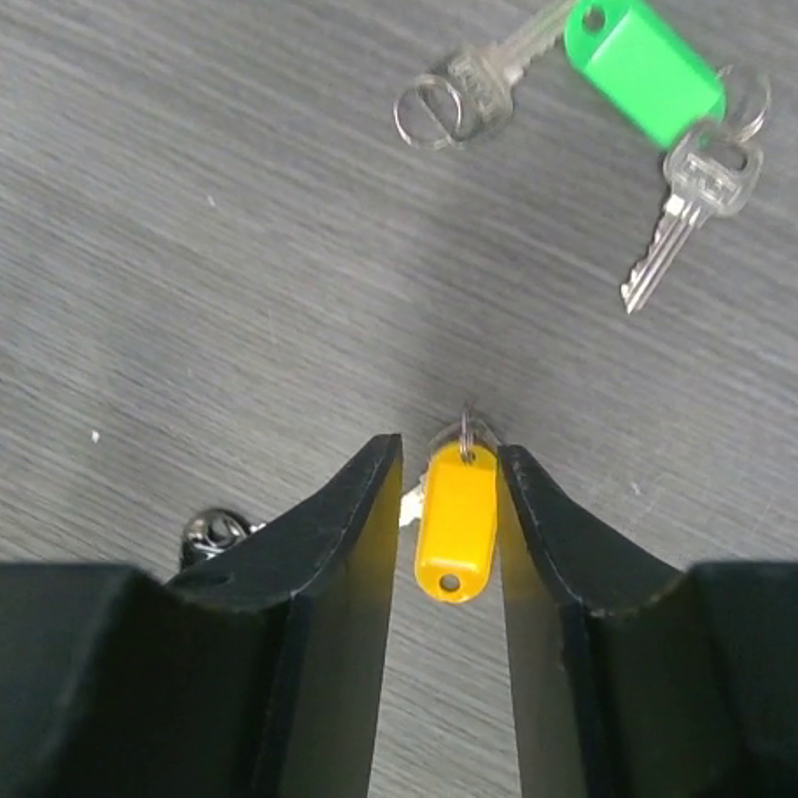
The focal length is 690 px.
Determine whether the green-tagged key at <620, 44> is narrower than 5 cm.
Yep

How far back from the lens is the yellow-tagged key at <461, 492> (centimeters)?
About 19.4 cm

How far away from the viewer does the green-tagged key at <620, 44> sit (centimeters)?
About 17.4 cm

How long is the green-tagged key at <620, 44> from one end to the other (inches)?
About 1.7 in

